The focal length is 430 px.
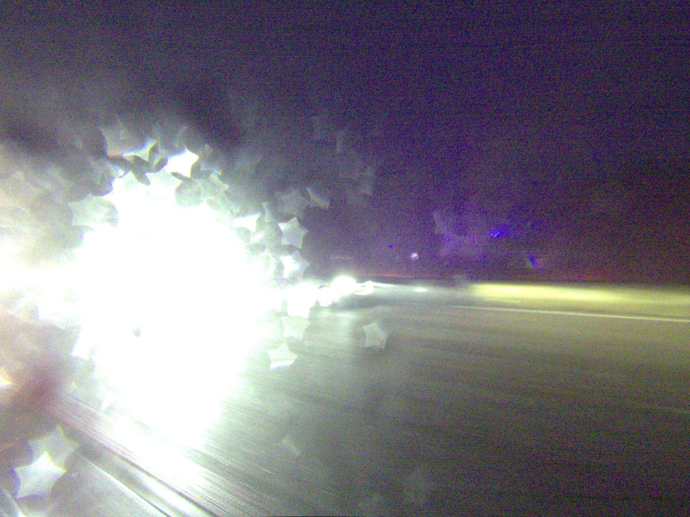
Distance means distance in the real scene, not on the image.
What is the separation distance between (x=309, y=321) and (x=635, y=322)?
7494mm

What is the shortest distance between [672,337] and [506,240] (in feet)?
59.9

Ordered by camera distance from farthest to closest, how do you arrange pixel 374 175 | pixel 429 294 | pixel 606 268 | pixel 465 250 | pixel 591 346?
pixel 374 175, pixel 465 250, pixel 606 268, pixel 429 294, pixel 591 346

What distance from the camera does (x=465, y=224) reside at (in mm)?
27348

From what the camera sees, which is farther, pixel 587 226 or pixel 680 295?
pixel 587 226

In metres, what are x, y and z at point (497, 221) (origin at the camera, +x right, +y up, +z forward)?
(8.99, 2.13, 26.26)

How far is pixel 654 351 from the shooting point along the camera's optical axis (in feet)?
23.1

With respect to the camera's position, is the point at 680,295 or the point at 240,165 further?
the point at 680,295

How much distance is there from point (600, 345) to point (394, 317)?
4.81m

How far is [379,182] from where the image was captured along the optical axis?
67614 millimetres

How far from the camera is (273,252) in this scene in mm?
68585

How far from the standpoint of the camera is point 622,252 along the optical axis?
22.6 m

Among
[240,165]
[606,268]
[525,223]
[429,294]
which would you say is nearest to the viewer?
[240,165]

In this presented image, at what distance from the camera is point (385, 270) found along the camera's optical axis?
3081cm

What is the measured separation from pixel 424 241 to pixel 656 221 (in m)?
18.9

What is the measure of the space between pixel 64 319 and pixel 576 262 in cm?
2364

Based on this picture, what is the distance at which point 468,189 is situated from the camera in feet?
246

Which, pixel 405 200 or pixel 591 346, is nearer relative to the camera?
pixel 591 346

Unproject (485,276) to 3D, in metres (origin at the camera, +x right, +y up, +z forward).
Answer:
(8.44, -1.04, 26.63)

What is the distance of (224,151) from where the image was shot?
237 centimetres

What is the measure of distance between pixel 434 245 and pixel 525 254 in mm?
5559

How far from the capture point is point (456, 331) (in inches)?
357

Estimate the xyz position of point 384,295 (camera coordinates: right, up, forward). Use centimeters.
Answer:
(148, -135, 1626)
